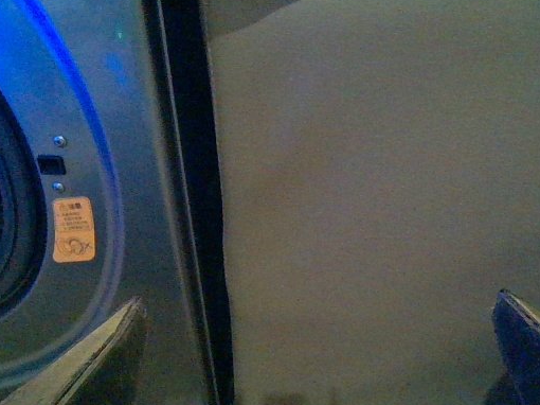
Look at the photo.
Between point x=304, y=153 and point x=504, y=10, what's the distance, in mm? ~145 mm
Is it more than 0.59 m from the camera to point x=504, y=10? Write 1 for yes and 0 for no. 0
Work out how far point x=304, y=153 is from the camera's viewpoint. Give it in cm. ~29.3 cm
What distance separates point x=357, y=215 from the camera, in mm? ~312 mm
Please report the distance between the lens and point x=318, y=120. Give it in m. ~0.281 m
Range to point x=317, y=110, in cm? ~27.8 cm
